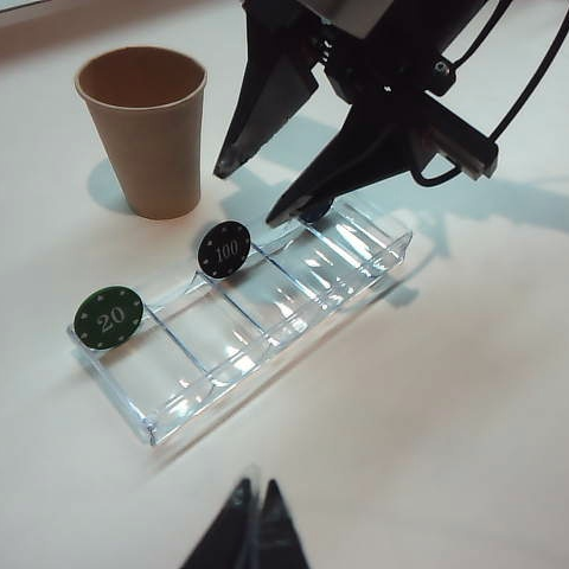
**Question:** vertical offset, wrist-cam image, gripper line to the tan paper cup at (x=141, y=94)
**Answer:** 1.6 cm up

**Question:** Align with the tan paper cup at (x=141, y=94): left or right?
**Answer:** left

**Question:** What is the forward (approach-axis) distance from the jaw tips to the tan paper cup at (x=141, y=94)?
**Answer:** 31.3 cm

